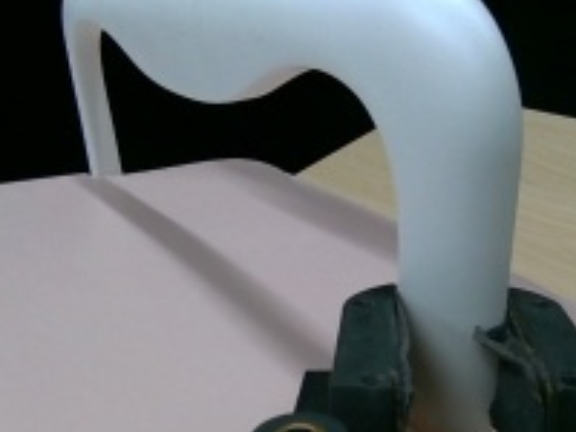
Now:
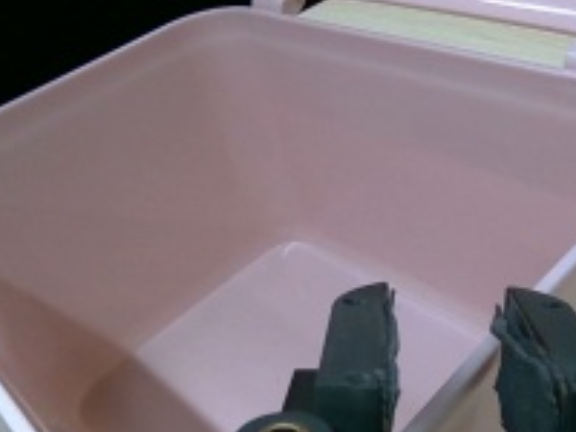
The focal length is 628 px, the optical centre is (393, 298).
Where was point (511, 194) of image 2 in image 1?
out of view
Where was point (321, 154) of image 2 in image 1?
hidden
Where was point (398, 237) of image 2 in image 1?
hidden
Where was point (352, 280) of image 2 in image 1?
out of view
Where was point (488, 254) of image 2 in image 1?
out of view
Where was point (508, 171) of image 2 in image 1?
hidden
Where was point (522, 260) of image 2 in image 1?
out of view
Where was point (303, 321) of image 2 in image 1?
out of view
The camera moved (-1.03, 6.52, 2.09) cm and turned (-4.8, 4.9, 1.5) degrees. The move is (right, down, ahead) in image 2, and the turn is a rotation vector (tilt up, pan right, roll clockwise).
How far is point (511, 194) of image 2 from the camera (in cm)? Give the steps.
Match in image 1: out of view, so can't triangulate
Estimated depth ≈ 21.4 cm
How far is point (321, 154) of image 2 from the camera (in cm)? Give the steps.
Match in image 1: hidden, so can't triangulate
Estimated depth ≈ 28.2 cm
